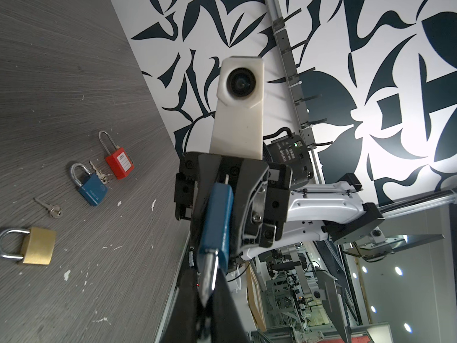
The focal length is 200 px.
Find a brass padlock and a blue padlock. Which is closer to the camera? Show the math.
Brass padlock: pixel (36, 252), depth ~ 21.0 cm
Blue padlock: pixel (93, 190), depth ~ 30.1 cm
Compare the depths: 21.0 < 30.1
Closer: brass padlock
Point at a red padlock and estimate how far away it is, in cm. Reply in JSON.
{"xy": [121, 164], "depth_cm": 37.0}
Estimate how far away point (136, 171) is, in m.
0.446
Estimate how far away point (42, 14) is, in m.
0.328
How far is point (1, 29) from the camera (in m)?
0.257
